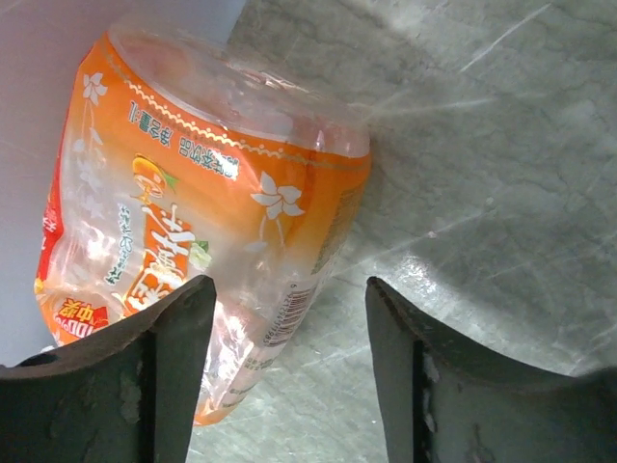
Q: what is distance of the spot at (x=9, y=244) to the camera
A: From the lens, the spot at (x=9, y=244) is about 217 mm away.
Q: Any idea how far the spot at (x=9, y=244) is from the spot at (x=559, y=160)?
A: The real-world distance between the spot at (x=9, y=244) and the spot at (x=559, y=160) is approximately 256 mm.
Q: I need to know which is nearer the camera, the spot at (x=559, y=160) or the spot at (x=294, y=177).
A: Between the spot at (x=559, y=160) and the spot at (x=294, y=177), the lens is nearest to the spot at (x=294, y=177).
Q: Is it the case that the spot at (x=272, y=65) lies farther from the camera than the spot at (x=295, y=340)? Write 1 for yes and 0 for no.
A: 0
Q: Roughly how far is the spot at (x=272, y=65) from the spot at (x=295, y=340) in the actual scene?
A: From the spot at (x=272, y=65) to the spot at (x=295, y=340) it is 133 mm.
Q: Compare the spot at (x=591, y=337) with the spot at (x=391, y=425): which one is closer to the camera?
A: Comparing how far the spot at (x=591, y=337) and the spot at (x=391, y=425) are from the camera, the nearer is the spot at (x=391, y=425).
